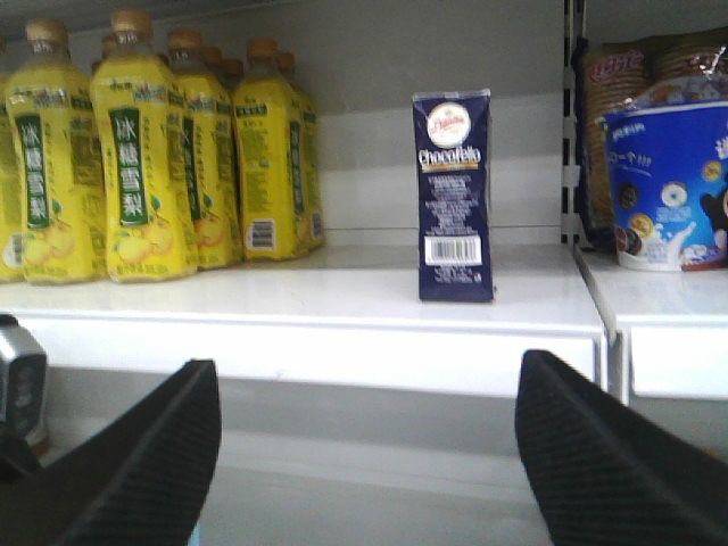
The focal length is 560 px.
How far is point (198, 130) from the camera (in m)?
0.477
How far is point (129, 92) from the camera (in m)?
0.414
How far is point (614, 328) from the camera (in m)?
0.258
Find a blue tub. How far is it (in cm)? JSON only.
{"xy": [671, 188], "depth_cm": 35.7}
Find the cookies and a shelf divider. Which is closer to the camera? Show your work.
Cookies: at (455, 193), depth ≈ 30.8 cm
Shelf divider: at (569, 149), depth ≈ 56.9 cm
Depths: 30.8 < 56.9
Answer: cookies
